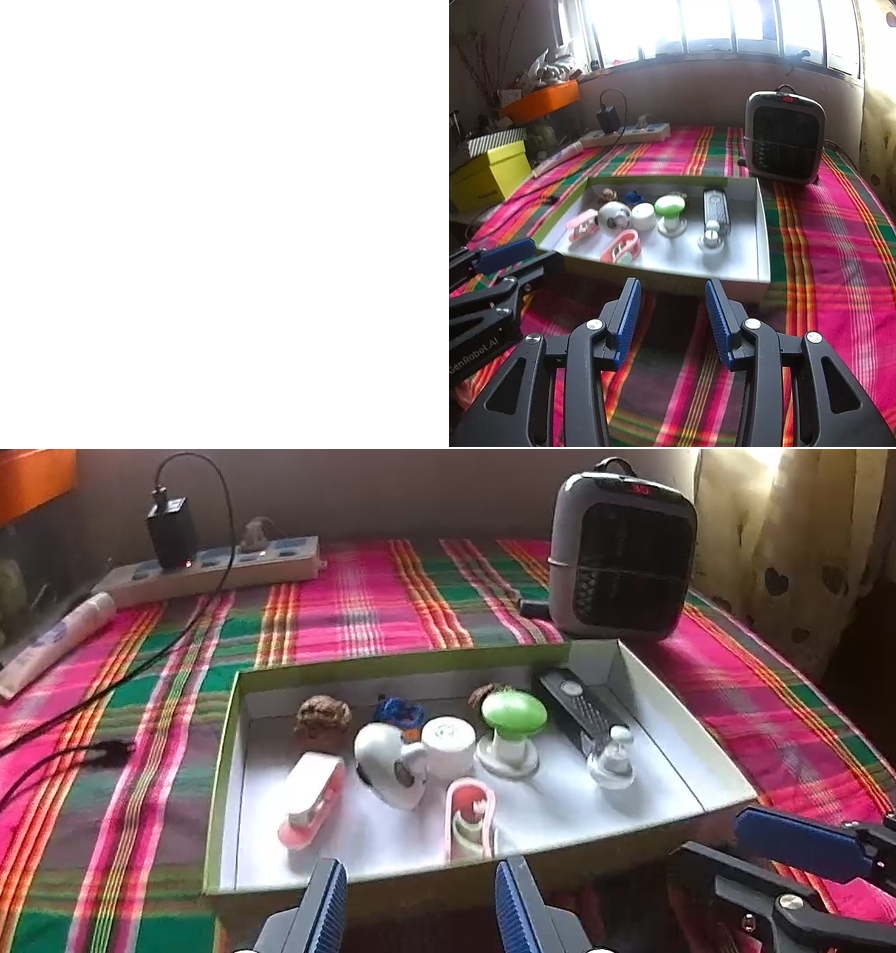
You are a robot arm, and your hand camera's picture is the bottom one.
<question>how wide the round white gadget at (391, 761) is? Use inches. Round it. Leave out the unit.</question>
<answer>1</answer>
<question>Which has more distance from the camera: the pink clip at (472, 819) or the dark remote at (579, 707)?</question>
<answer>dark remote</answer>
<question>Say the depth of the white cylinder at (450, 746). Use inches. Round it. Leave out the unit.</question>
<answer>9</answer>
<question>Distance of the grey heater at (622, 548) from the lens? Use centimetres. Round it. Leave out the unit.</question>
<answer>31</answer>
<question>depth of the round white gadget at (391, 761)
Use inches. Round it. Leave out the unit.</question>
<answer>8</answer>
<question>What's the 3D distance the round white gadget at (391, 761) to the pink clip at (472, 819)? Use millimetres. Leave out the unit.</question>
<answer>43</answer>
